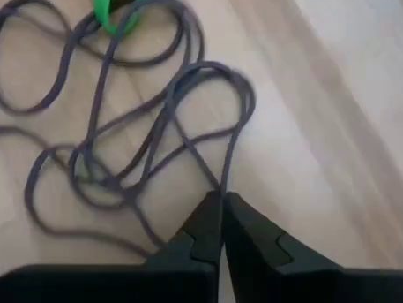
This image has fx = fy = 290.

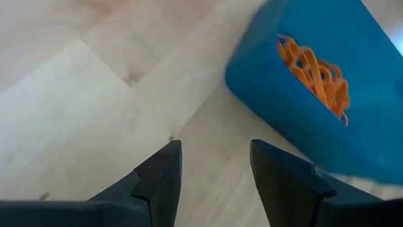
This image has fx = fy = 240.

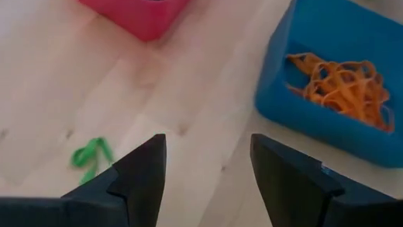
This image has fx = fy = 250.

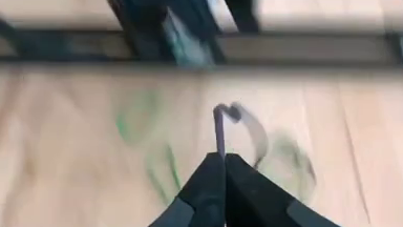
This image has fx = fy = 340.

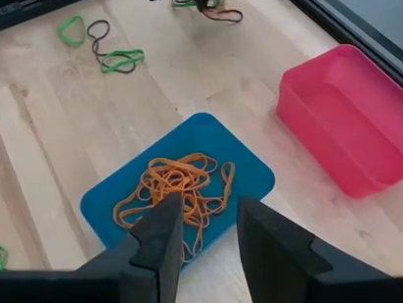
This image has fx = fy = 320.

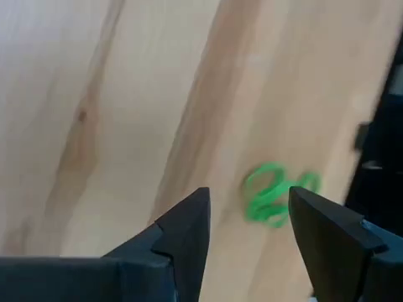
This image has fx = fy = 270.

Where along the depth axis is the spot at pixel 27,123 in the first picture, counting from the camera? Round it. Around 5 in.
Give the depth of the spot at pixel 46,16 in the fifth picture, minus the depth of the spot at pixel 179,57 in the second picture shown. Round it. 14 in.
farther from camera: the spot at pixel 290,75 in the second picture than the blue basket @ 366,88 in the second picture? No.
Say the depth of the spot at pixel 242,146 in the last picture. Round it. Around 7 in.
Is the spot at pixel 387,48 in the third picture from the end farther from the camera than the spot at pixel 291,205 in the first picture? Yes.
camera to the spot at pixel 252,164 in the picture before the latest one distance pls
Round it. Around 15 in.
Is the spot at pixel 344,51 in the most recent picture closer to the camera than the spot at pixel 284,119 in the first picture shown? No.
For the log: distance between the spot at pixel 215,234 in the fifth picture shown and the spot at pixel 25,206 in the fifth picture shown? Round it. Around 9 in.
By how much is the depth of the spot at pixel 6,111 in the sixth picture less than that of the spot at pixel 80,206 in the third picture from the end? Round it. 10 in.
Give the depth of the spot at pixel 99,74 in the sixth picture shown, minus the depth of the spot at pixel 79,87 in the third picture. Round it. -4 in.
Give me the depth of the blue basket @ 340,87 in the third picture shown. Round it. Around 10 in.
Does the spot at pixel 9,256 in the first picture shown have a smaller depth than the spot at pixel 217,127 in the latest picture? Yes.
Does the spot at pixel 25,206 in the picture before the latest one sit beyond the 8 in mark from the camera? Yes.
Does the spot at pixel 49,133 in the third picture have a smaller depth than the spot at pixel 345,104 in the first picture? No.
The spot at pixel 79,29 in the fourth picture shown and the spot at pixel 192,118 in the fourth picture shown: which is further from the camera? The spot at pixel 79,29 in the fourth picture shown.
